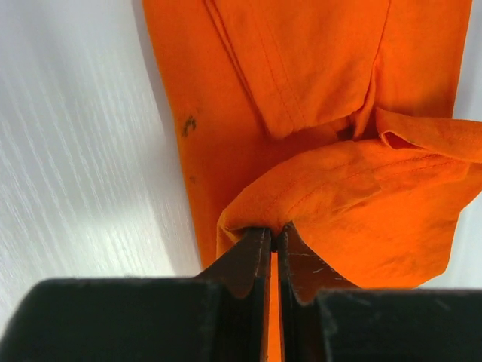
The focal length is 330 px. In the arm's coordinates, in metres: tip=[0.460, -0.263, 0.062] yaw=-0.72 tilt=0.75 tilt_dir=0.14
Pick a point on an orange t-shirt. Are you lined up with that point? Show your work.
Orange t-shirt: pixel (310, 83)
Spot straight below the gripper: (234, 195)
Error right in the image ≈ 0.039 m
Error up in the image ≈ 0.060 m
Image right, in the arm's axes = (cos(yaw), sin(yaw)) = (cos(-0.72), sin(-0.72)) = (0.752, -0.659)
Image up, in the arm's axes = (-sin(yaw), cos(yaw)) = (0.659, 0.752)
Move = error right × image right + error up × image up = 0.039 × (0.752, -0.659) + 0.060 × (0.659, 0.752) = (0.069, 0.019) m
New position = tip + move = (0.460, -0.263) + (0.069, 0.019) = (0.529, -0.244) m
Length of the move = √(0.069² + 0.019²) = 0.072 m
Lined up (within 0.02 m)? 0.072 ≥ 0.02, so no
